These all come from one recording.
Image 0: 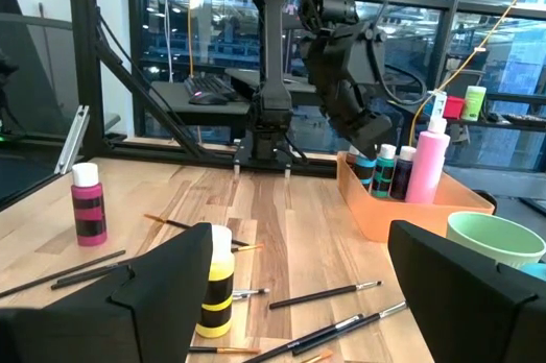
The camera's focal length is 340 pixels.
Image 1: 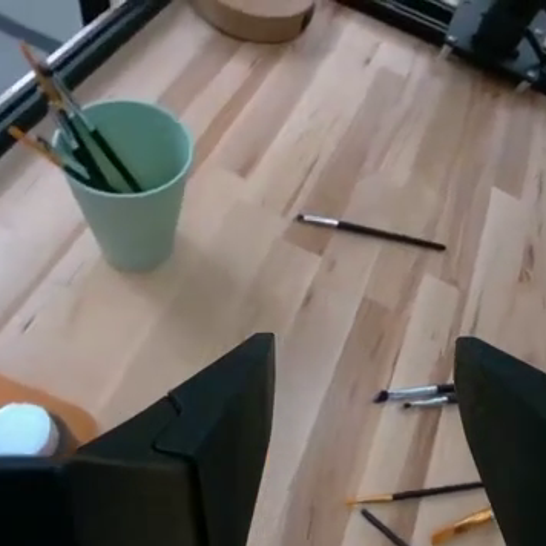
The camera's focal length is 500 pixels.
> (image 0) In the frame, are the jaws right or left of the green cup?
left
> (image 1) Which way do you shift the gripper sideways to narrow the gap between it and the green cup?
left
